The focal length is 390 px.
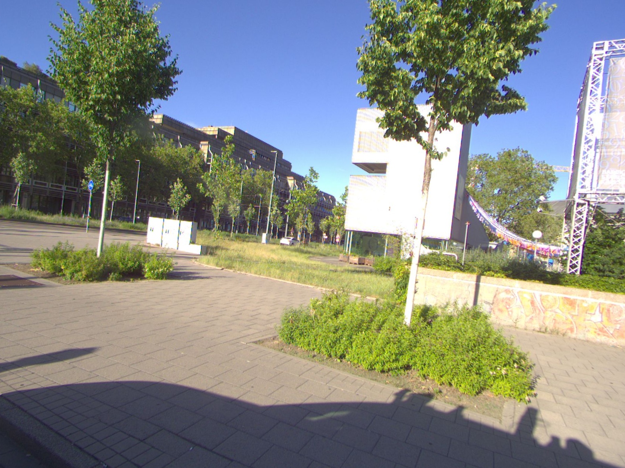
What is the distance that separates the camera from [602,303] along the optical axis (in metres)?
7.27

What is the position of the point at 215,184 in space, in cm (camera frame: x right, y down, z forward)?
(-673, -328, 2664)

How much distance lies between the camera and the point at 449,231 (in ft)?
103

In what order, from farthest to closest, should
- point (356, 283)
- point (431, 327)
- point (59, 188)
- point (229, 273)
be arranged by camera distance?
point (59, 188)
point (356, 283)
point (229, 273)
point (431, 327)

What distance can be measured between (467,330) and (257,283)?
576cm

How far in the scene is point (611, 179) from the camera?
1271cm

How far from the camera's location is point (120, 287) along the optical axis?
7.28 m

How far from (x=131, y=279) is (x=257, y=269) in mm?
4084

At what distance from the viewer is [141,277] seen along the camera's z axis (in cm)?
880

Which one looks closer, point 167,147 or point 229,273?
point 229,273

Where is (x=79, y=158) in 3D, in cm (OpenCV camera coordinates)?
(-3705, -1158, 6127)

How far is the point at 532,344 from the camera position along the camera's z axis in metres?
6.55

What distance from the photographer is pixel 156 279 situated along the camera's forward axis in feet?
28.0

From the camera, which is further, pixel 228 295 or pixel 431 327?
pixel 228 295

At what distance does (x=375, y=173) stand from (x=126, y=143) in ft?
108

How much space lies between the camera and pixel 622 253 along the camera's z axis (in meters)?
13.0

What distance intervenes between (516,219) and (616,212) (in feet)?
184

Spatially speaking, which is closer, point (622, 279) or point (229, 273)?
point (229, 273)

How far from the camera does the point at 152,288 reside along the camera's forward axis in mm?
7560

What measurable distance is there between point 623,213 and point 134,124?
16836 millimetres

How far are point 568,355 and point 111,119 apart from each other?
9821 millimetres

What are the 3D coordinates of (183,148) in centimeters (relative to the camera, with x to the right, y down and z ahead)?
(-2651, -1686, 7957)

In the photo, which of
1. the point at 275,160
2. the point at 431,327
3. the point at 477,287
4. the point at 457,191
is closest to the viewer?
the point at 431,327
